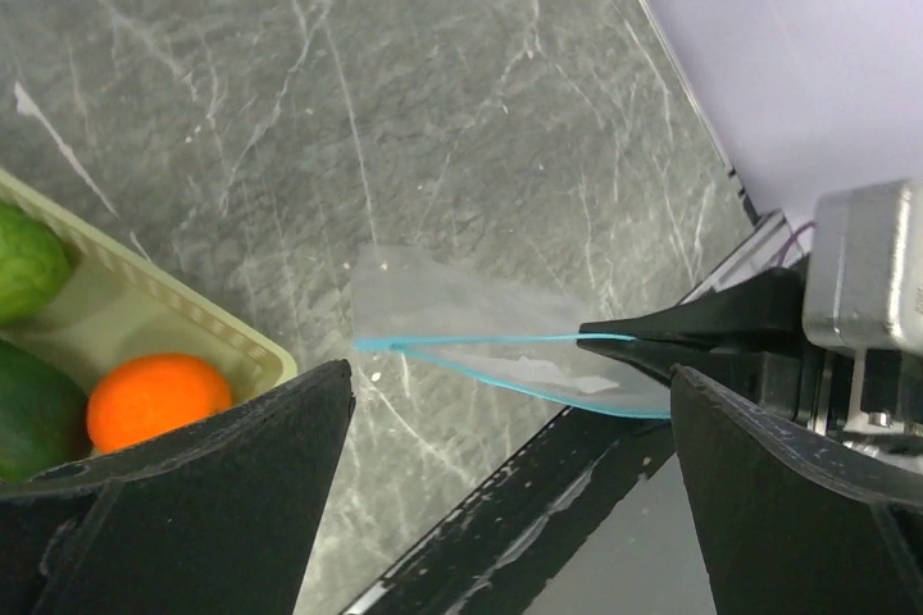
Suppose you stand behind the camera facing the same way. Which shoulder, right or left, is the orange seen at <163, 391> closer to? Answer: left
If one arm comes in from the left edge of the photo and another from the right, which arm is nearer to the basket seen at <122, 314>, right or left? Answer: left
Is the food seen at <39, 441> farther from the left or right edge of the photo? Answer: right
